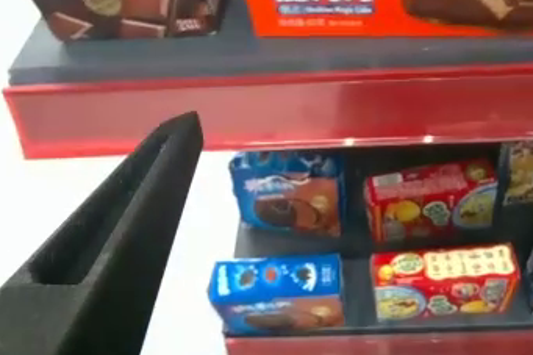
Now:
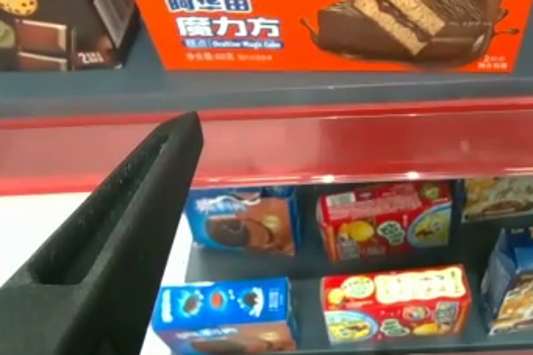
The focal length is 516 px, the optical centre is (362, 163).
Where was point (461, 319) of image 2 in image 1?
[508, 297]
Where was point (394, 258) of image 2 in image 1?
[438, 239]
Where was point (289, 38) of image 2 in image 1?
[381, 3]
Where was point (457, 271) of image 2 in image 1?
[505, 249]
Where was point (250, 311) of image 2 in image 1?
[304, 286]
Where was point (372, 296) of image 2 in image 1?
[422, 272]
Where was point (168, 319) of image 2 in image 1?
[224, 293]
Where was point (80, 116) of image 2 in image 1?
[181, 79]
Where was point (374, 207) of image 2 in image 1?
[421, 187]
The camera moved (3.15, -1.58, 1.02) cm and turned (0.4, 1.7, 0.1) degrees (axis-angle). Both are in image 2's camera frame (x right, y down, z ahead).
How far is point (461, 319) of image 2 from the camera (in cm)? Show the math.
Same point in image 1: (508, 297)
Lens distortion: small
Corrected for the turn = (508, 297) rotated by (-0.4, -1.7, -0.1) degrees = (492, 300)
Shift in x = 492 − 461 = 31 px
Pixels from centre = 492 − 362 = 130 px
Depth = (focal length × move right − pixels from centre × move ahead) ÷ shift = (516 × 3.15 − 130 × 1.02) ÷ 31 = (1625.4 − 132.6) ÷ 31 = 1492.8 ÷ 31 = 48.2 cm
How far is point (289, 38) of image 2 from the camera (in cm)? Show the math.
Same point in image 1: (381, 3)
Lens distortion: small
Corrected for the turn = (381, 3) rotated by (-0.4, -1.7, -0.1) degrees = (365, 7)
Shift in x = 365 − 289 = 76 px
Pixels from centre = 365 − 362 = 3 px
Depth = (focal length × move right − pixels from centre × move ahead) ÷ shift = (516 × 3.15 − 3 × 1.02) ÷ 76 = (1625.4 − 3.06) ÷ 76 = 1622.34 ÷ 76 = 21.3 cm
